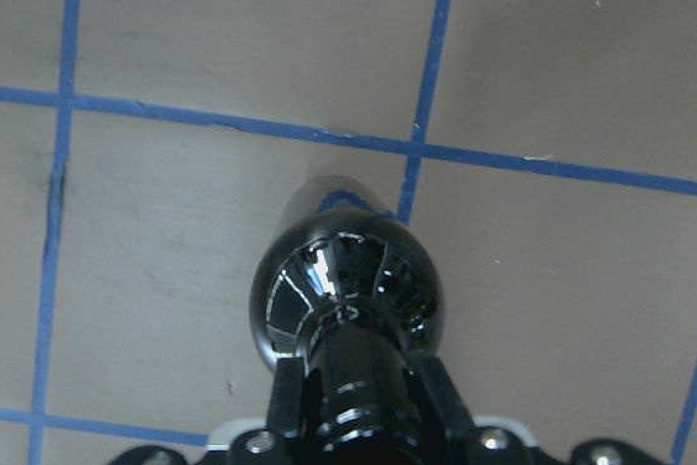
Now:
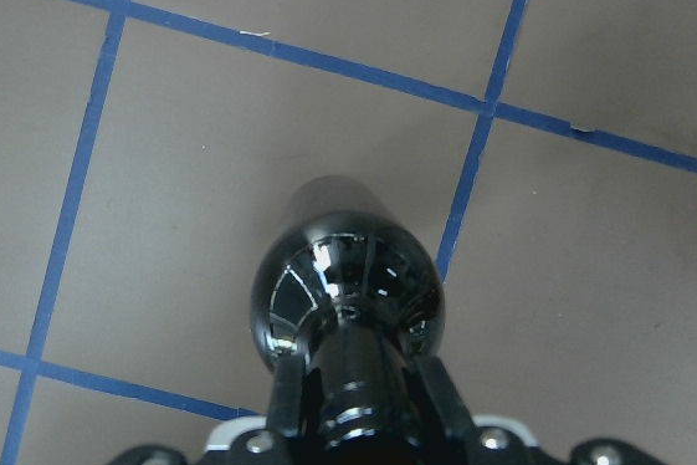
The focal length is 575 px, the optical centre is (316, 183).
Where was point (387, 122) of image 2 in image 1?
[660, 220]
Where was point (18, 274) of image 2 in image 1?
hidden
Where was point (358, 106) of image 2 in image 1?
[634, 210]
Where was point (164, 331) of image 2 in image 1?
hidden
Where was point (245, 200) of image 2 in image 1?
[537, 303]
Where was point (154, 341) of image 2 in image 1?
hidden
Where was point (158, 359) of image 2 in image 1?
hidden
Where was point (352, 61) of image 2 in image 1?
[627, 171]
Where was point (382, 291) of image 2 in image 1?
moved
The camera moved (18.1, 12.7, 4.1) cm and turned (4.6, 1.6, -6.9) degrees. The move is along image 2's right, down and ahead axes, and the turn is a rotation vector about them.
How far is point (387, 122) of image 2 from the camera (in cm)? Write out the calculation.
In image 1: (660, 220)
Lens distortion: small
With the camera's turn undone = (660, 220) rotated by (-4.6, -1.6, 6.9) degrees = (633, 306)
Parallax in x = 633 - 387 = 246 px
Pixels from centre = 633 - 316 = 317 px
Depth = (focal length × move right - pixels from centre × move ahead) / parallax = (575 × 18.1 - 317 × 4.1) / 246 = (10407.5 - 1299.7) / 246 = 9107.8 / 246 = 37.0 cm
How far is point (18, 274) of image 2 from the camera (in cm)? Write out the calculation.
In image 1: hidden, so can't triangulate
Depth ≈ 37.0 cm
